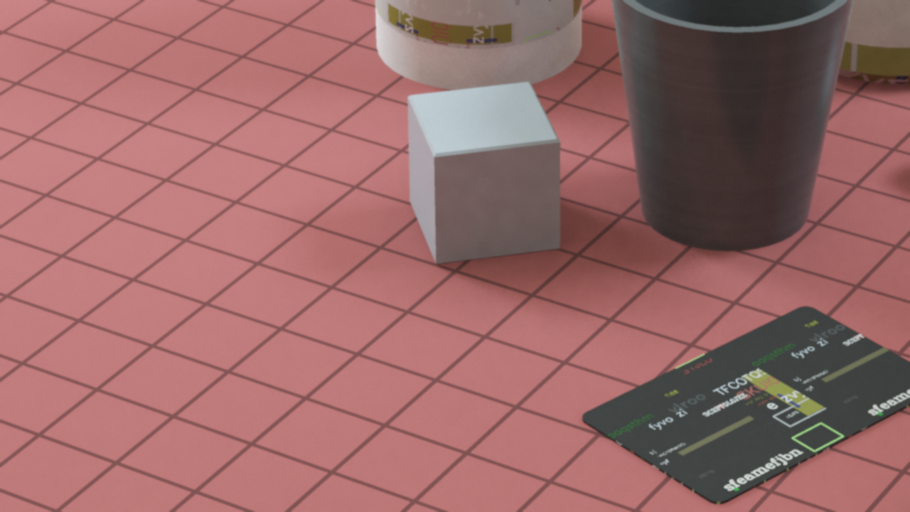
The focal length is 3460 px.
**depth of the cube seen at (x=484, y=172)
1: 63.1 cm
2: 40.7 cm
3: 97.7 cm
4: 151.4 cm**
3

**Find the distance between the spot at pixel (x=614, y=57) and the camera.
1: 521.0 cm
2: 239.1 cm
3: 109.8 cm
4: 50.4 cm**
3

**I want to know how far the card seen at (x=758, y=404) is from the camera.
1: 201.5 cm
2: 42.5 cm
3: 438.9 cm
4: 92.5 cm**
4

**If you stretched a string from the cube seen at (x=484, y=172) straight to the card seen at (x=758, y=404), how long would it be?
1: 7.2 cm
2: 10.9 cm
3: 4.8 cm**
2

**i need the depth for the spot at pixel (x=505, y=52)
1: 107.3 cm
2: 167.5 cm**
1

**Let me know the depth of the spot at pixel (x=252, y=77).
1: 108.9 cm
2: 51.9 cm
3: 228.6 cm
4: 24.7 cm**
1

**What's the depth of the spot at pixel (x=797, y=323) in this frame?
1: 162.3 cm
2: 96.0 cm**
2

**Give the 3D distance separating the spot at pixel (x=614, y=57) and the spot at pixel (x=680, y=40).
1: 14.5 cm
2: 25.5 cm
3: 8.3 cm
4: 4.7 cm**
1

